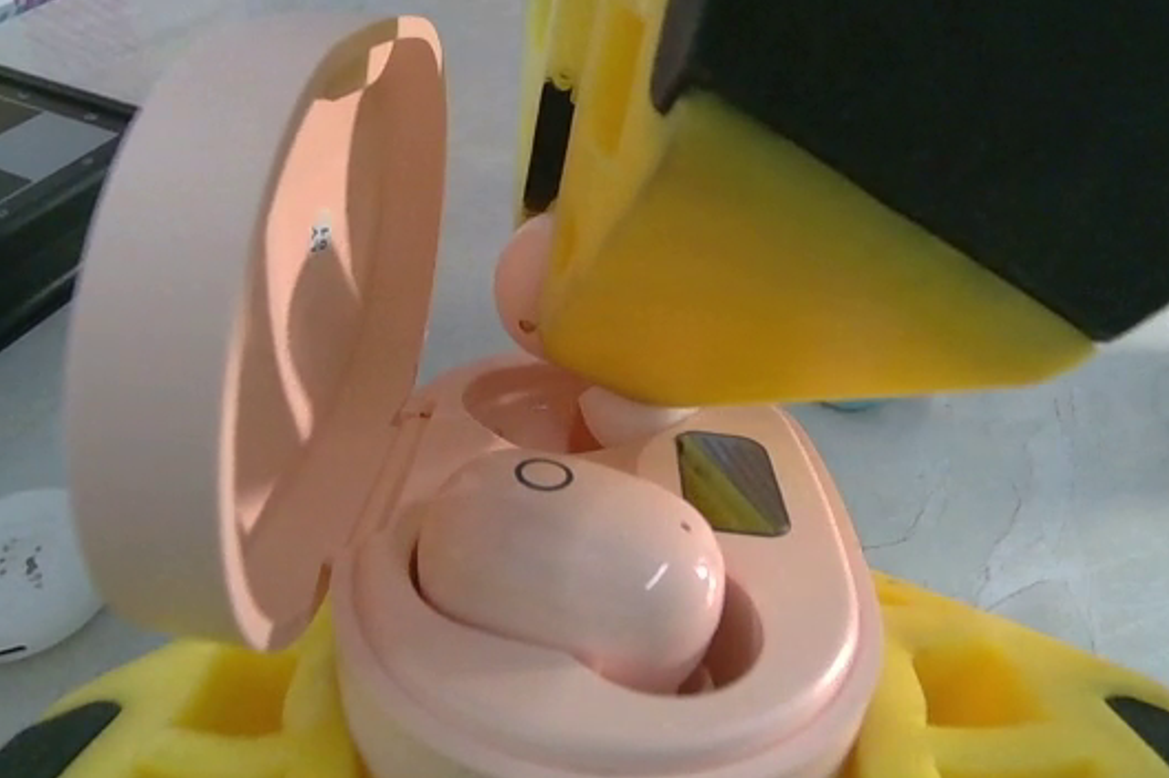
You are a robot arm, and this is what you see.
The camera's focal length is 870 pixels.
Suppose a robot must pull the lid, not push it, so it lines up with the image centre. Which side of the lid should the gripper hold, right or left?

Right.

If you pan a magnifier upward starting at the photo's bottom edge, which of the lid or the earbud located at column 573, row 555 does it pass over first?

The earbud.

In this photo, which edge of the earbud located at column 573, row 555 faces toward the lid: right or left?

Left.

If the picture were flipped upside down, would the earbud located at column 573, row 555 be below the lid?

No.

